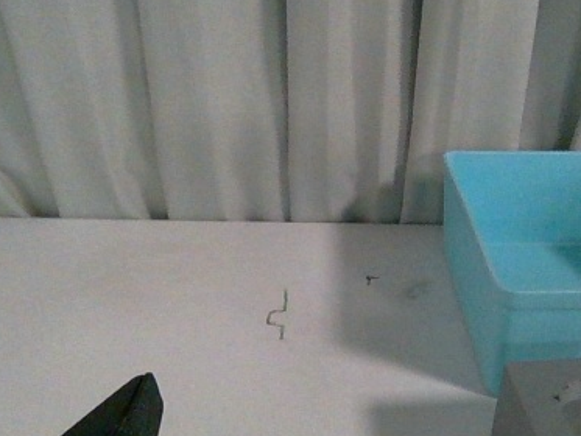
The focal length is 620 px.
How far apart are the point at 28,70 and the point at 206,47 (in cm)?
17.0

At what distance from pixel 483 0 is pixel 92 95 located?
369mm

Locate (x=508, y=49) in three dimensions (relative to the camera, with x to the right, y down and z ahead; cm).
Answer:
(19.8, -15.3, 55.6)

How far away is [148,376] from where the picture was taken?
10.0 centimetres

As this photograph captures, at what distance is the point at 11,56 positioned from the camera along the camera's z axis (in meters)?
0.616

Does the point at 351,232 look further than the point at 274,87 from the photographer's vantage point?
Yes

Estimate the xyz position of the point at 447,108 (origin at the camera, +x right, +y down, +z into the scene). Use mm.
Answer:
(150, -104, 587)

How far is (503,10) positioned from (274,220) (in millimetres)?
311

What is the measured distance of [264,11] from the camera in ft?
1.842

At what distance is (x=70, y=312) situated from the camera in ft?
1.840

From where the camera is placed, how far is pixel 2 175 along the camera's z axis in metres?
0.695

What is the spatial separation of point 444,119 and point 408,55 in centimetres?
7.0

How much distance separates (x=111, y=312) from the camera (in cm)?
55.8

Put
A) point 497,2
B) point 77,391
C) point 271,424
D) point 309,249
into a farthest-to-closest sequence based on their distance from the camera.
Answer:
point 309,249, point 497,2, point 77,391, point 271,424

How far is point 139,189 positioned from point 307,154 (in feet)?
0.620

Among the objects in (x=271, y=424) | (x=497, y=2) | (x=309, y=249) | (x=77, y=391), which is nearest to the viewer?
(x=271, y=424)

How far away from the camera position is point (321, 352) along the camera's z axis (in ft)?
1.639

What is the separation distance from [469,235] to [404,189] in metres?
0.182

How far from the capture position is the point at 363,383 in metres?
0.465

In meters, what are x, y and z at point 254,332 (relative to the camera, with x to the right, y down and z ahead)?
(-0.030, 0.097, 0.526)

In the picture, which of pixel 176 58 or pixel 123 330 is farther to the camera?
pixel 176 58

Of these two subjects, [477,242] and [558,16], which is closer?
[477,242]

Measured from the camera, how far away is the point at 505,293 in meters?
0.386
